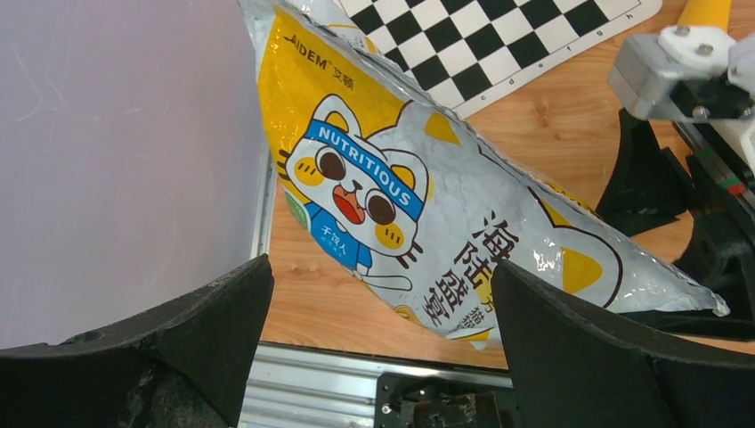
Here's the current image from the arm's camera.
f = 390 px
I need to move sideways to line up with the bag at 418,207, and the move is 2.2 centimeters to the right.
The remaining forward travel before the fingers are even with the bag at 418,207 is 7.5 centimeters.
